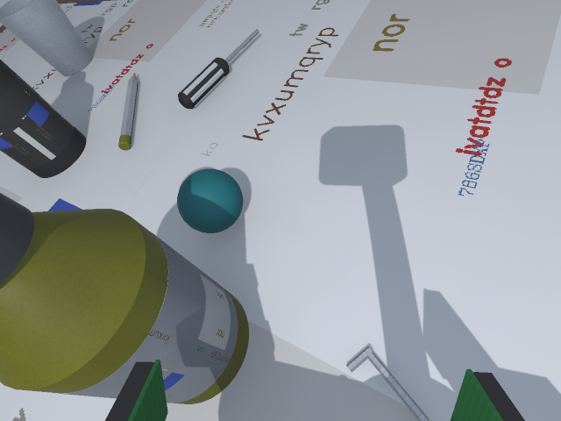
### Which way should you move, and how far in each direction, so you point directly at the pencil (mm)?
155 mm to the left, 54 mm up

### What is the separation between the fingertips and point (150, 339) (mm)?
approximately 53 mm

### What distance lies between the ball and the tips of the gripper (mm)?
approximately 115 mm

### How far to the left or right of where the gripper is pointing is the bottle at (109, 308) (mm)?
57 mm to the left

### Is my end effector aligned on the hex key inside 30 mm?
no

